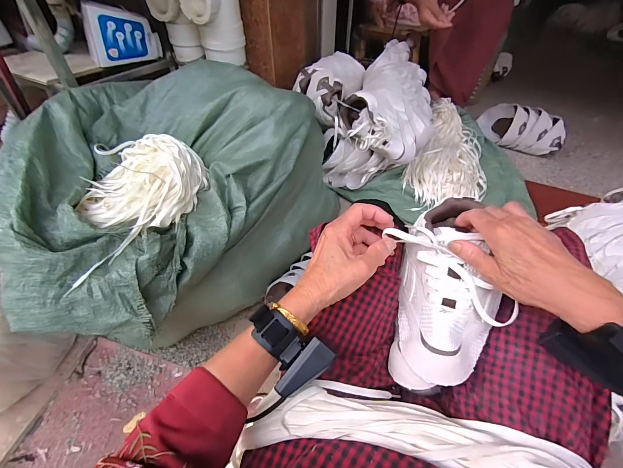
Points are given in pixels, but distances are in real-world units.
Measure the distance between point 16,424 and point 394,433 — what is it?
0.837m

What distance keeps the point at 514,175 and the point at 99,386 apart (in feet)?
4.336

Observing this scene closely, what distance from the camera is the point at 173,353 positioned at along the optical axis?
0.776 meters

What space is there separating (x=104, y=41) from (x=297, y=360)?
3.199ft

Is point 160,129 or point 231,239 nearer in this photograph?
point 231,239

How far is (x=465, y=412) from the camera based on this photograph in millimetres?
339

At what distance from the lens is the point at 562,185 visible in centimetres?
99.6

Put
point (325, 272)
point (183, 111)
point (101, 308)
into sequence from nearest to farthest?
point (325, 272) < point (101, 308) < point (183, 111)

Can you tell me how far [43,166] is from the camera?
61.0cm

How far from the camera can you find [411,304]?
38.3cm

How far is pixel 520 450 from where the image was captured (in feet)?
0.946

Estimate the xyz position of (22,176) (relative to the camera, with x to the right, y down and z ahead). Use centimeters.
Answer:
(-52.9, -10.5, 57.1)

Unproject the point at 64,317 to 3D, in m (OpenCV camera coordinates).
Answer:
(-0.396, 0.134, 0.498)

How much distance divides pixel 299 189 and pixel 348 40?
91.9cm

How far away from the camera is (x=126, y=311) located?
51.1 cm

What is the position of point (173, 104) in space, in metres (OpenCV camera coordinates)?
(-0.350, -0.327, 0.781)

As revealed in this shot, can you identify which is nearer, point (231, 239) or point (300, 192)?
point (231, 239)

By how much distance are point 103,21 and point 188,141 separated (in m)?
0.376

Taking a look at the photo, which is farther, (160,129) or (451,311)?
(160,129)

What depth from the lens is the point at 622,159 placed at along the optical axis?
1.074 m

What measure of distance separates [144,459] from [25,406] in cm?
69.6

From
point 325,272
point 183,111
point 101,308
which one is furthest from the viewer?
point 183,111

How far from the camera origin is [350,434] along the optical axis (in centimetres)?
30.3
